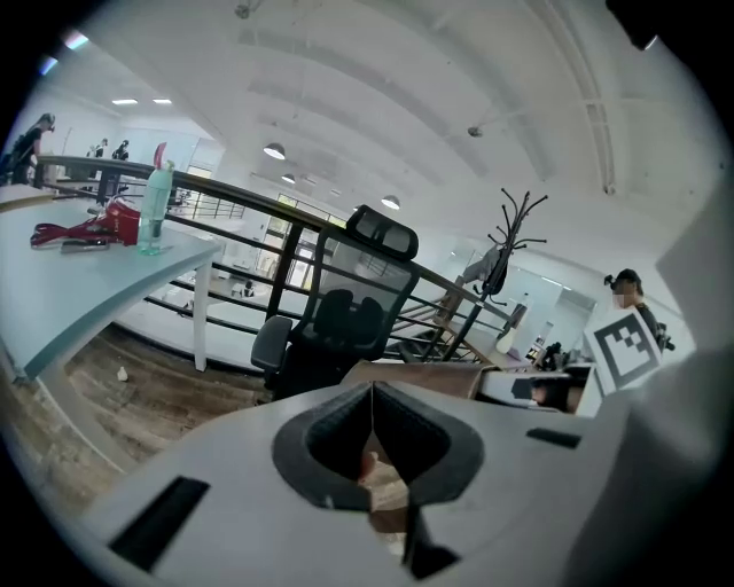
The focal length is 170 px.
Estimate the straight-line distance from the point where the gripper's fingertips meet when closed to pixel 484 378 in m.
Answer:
0.123

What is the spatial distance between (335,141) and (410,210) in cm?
269.2

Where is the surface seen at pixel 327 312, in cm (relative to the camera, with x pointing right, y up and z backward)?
(-17.7, -8.5, -73.9)

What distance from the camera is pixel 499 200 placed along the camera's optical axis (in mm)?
2933

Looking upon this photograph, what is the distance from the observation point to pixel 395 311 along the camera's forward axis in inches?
33.12

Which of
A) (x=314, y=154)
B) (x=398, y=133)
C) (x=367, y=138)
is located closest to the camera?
(x=398, y=133)

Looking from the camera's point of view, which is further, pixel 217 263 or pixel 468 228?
pixel 468 228

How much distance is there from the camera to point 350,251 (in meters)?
0.740

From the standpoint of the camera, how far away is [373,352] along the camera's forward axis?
2.775ft

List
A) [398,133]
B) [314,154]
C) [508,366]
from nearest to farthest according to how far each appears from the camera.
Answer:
[508,366], [398,133], [314,154]

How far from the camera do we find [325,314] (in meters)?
0.738

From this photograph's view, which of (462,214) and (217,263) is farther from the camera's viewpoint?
(462,214)

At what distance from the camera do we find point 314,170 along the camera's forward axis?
13.983 ft

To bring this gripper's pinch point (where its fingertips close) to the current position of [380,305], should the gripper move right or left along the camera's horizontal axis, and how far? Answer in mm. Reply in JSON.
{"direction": "right", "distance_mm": 49}

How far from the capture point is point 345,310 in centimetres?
76.6

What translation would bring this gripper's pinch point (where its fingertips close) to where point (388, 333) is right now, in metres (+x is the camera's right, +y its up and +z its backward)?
(0.091, -0.146, -0.729)

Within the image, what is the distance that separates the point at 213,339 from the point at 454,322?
5.882 ft

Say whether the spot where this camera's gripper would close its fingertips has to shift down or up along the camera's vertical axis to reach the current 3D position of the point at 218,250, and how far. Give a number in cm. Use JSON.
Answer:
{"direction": "up", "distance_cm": 23.7}

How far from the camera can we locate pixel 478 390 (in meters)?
0.150

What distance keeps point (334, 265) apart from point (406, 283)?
0.361 m

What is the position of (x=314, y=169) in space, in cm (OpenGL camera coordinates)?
(-152.9, 356.3, -423.0)

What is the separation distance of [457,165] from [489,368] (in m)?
4.294

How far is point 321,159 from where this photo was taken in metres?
3.940

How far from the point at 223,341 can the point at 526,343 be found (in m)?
5.074

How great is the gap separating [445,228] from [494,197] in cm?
135.5

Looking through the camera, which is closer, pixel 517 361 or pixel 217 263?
pixel 217 263

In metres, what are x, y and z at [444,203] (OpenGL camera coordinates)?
(1.933, 2.276, -3.900)
